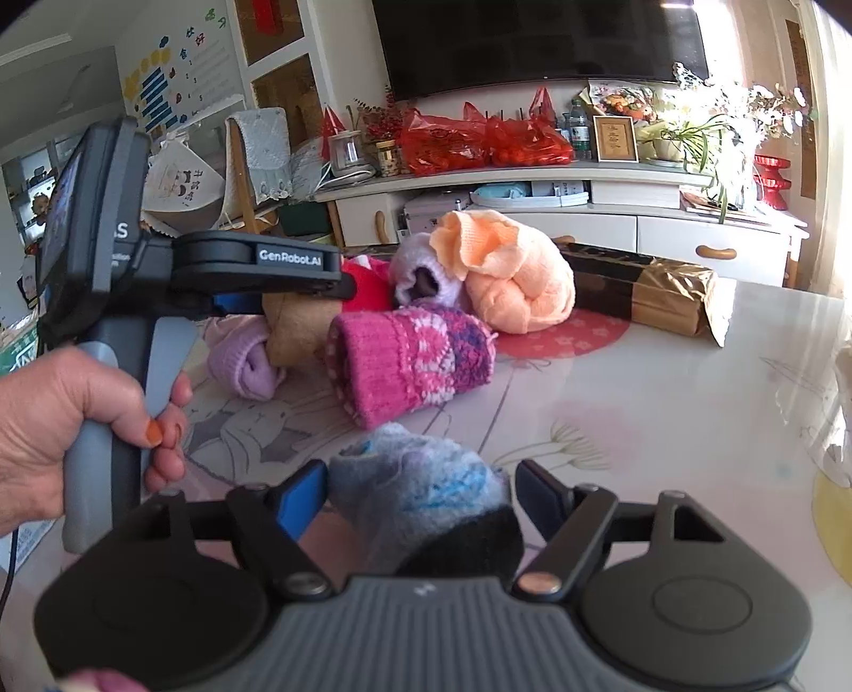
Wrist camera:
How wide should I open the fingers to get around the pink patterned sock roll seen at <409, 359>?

0.059 m

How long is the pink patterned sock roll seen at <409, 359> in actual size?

0.104 m

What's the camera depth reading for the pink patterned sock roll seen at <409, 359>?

0.222 m

